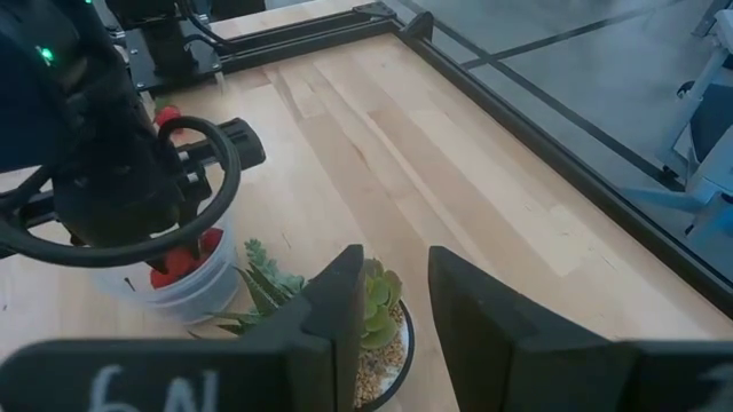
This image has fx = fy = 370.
Name the horizontal direction in the image that the strawberry at column 212, row 244 should be moved to align with the gripper. Answer in JSON.
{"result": "right"}
Please say whether the plant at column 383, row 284 appears left or right of the strawberry at column 212, row 244 in the photo. Answer in JSON.
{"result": "right"}
The gripper should steer clear of the plant. Does that mean moving down or up in the image? Answer in JSON.
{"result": "up"}
